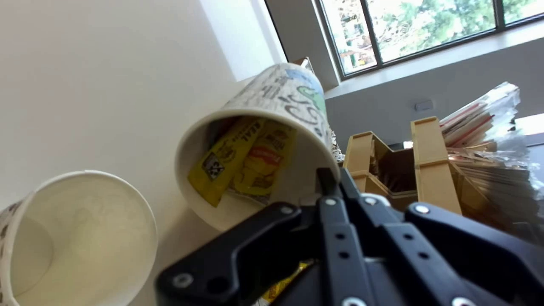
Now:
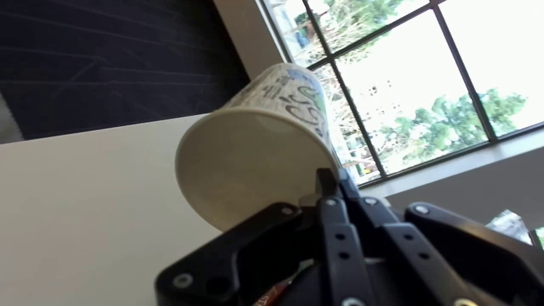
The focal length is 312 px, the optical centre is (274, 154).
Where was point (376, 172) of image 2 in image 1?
[371, 63]
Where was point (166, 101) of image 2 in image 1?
out of view
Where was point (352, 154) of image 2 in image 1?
[349, 43]
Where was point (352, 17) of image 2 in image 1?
out of view
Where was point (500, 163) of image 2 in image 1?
[502, 52]
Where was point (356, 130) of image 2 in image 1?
[356, 15]
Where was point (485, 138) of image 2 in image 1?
[492, 26]
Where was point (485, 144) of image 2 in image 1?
[491, 32]
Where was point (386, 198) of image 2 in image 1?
[379, 89]
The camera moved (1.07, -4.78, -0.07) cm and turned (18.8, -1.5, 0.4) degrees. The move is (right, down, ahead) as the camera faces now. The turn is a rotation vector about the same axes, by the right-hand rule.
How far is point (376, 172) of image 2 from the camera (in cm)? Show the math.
Same point in image 1: (371, 63)
Lens distortion: small
Corrected for the turn = (371, 63) rotated by (-18.8, 1.5, -0.4) degrees = (376, 167)
Disparity in y = 167 - 172 = -5 px, too small to triangulate
Estimated depth ≈ 281.0 cm
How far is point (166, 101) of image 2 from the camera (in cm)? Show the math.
Same point in image 1: out of view, so can't triangulate
Estimated depth ≈ 183.5 cm
